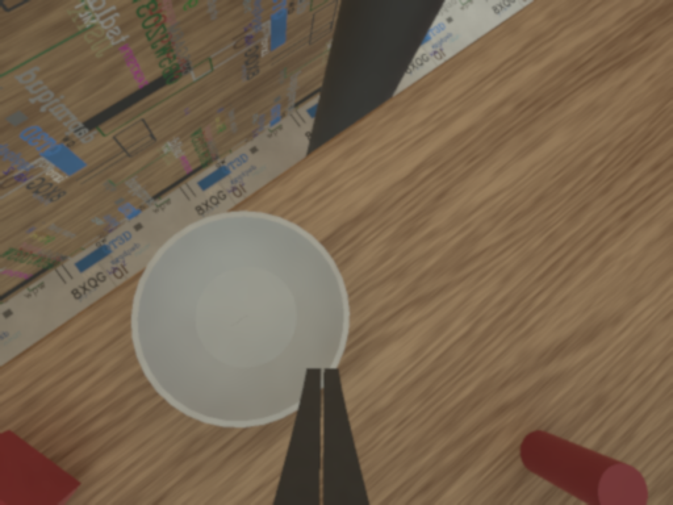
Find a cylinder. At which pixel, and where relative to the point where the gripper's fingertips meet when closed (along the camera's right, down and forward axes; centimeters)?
(582, 471), offset (12.8, 7.1, 10.7)

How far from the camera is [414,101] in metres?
0.317

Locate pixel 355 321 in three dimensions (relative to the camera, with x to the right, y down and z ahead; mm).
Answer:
(12, 43, 290)

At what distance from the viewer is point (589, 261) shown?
0.318 metres

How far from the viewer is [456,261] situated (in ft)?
1.000

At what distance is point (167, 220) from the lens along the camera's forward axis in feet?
3.413

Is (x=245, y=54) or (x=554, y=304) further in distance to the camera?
(x=245, y=54)

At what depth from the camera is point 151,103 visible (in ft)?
2.273

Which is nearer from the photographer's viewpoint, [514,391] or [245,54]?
[514,391]

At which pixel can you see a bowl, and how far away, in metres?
(238, 317), 0.276 metres

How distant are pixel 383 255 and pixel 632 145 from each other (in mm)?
203

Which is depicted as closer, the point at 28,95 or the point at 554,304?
the point at 554,304

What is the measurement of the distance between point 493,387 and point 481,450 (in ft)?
0.128

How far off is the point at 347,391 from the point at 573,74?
0.274 m

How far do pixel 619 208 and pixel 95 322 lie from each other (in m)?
0.349

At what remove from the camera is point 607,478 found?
0.737ft

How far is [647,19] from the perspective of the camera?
0.354 m

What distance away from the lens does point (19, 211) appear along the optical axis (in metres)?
0.709

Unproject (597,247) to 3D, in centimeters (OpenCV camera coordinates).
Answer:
(17.9, -0.3, 32.1)
